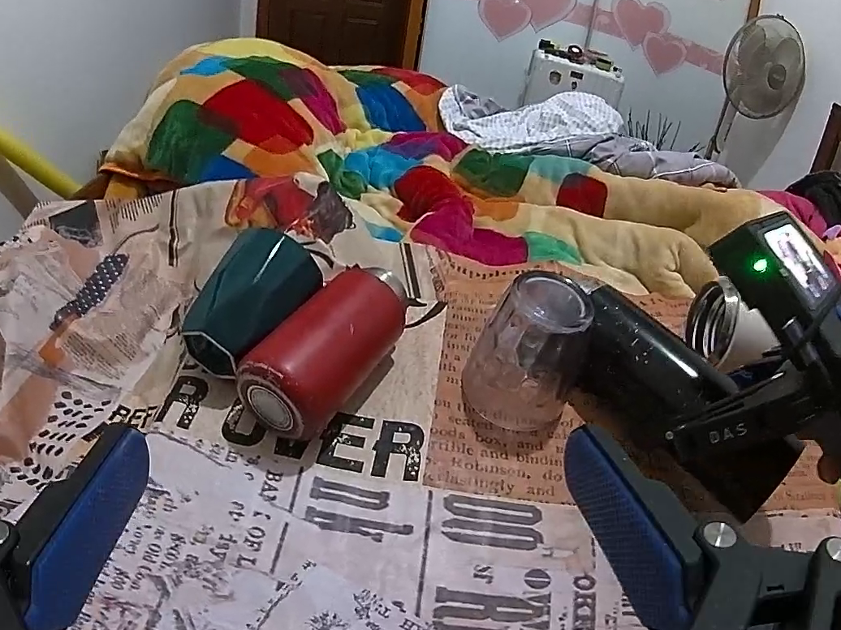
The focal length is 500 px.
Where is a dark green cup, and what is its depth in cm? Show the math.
Location: (250, 298)
Endpoints: (188, 353), (298, 242)
Apparent size = sqrt((298 - 188)^2 + (353 - 242)^2) = 156 px
True size: about 10.2 cm
Depth = focal length * true size / apparent size = 500 * 10.2 / 156 = 32.7 cm
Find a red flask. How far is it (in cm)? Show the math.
Location: (322, 349)
Endpoints: (291, 314), (363, 383)
Apparent size = sqrt((363 - 291)^2 + (383 - 314)^2) = 100 px
True size: about 5.9 cm
Depth = focal length * true size / apparent size = 500 * 5.9 / 100 = 29.5 cm
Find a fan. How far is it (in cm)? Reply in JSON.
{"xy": [761, 72], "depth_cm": 122.2}
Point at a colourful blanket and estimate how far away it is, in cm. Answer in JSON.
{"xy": [355, 129], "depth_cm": 92.3}
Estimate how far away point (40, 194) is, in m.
1.301
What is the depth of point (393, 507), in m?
0.256
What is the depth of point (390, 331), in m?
0.318
